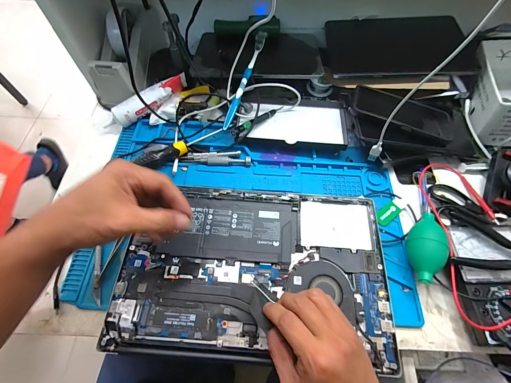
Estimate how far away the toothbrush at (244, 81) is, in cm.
44.1
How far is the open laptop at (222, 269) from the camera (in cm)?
34.5
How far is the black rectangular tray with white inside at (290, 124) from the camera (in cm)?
47.0
